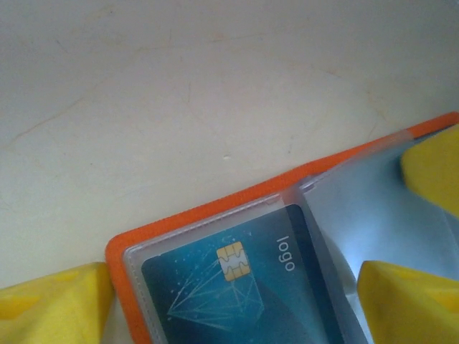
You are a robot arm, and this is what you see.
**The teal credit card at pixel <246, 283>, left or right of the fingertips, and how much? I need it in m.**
0.004 to the right

